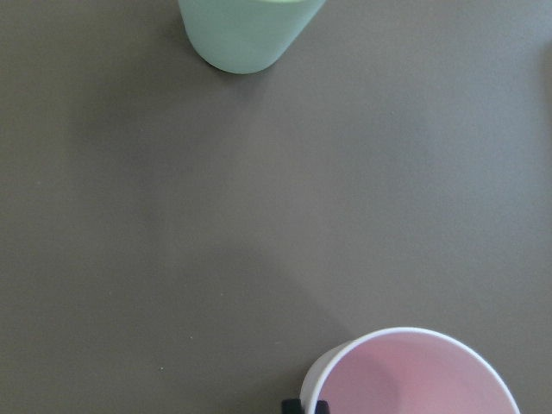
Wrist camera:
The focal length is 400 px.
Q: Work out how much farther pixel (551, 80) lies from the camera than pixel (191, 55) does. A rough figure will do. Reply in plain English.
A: Pixel (551, 80) is 5 centimetres farther back.
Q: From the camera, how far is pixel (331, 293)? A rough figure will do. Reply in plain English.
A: 22 centimetres from the camera.
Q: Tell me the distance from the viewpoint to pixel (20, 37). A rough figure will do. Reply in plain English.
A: Roughly 20 centimetres from the viewpoint.
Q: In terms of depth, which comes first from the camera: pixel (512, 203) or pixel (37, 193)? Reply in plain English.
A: Pixel (37, 193).
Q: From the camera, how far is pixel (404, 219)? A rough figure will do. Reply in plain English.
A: Estimated at 24 centimetres.
